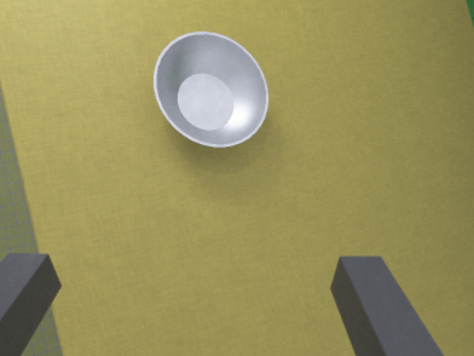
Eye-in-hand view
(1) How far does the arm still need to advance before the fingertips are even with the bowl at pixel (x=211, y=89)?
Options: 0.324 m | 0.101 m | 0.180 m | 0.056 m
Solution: 0.324 m
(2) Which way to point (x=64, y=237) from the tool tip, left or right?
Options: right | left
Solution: left
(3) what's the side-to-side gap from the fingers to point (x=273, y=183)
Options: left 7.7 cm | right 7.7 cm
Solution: right 7.7 cm
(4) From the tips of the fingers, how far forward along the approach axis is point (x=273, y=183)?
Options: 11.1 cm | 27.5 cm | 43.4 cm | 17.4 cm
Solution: 27.5 cm
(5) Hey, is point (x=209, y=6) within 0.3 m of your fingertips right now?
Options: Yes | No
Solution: No
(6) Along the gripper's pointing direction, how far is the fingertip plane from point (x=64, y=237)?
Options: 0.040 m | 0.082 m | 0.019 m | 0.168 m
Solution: 0.168 m
